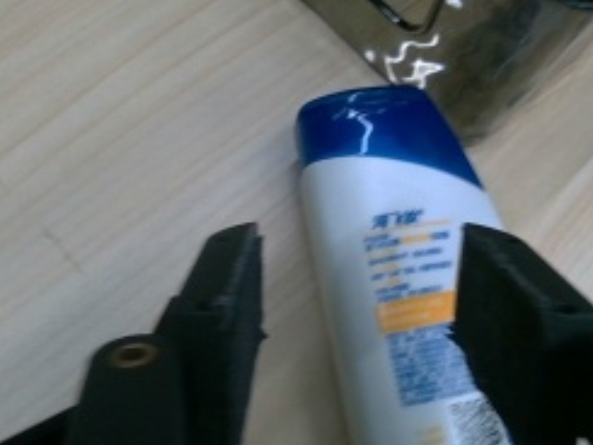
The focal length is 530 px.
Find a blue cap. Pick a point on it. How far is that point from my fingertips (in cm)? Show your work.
Where the fingertips would meet: at (359, 264), depth ≈ 11.4 cm
Blue cap: at (381, 122), depth ≈ 15.0 cm
Forward = object depth - fingertip depth = 15.0 - 11.4 = 3.6 cm
Right of the fingertips ≈ 0.9 cm
Down from the fingertips ≈ -3.8 cm
Straight-line distance = √(forward² + right² + down²) = √(3.6² + 0.9² + (-3.8)²) = 5.3 cm
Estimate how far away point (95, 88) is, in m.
0.184
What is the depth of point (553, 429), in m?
0.074
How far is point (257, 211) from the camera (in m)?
0.176
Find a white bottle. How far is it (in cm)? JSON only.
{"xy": [390, 187], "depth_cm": 14.4}
